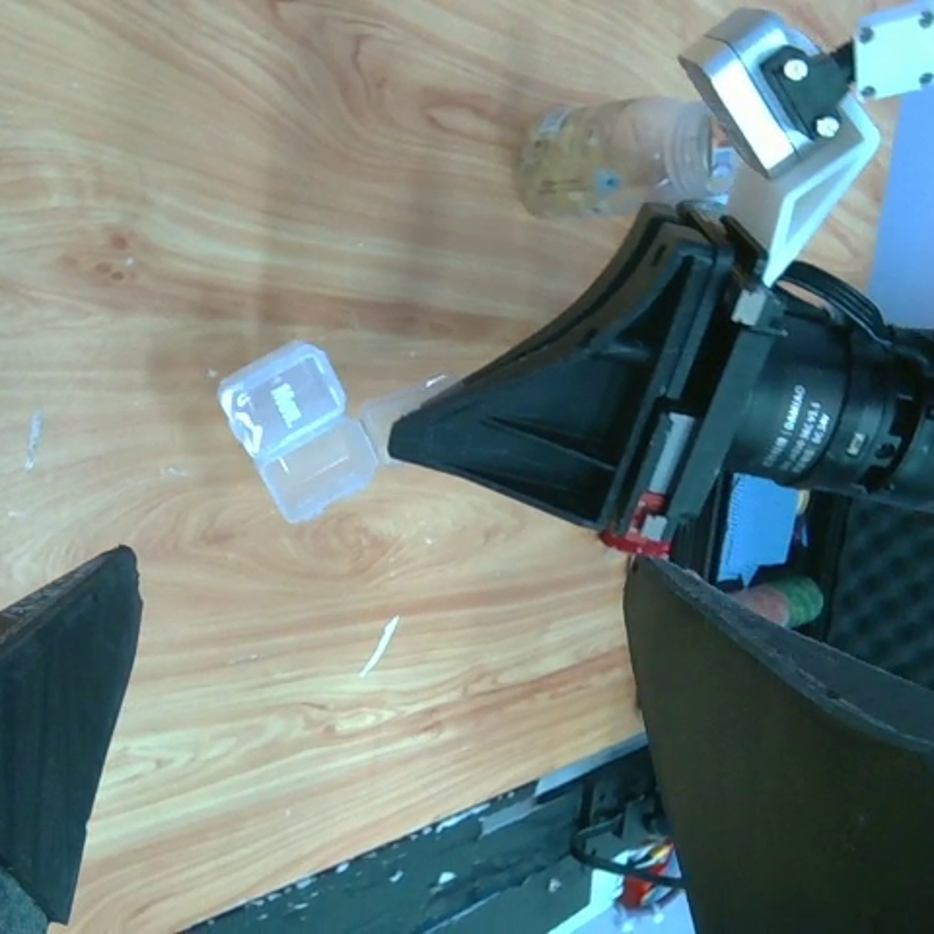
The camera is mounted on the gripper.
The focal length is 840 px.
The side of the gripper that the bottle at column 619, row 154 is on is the right.
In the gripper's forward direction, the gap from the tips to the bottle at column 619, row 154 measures 263 mm.
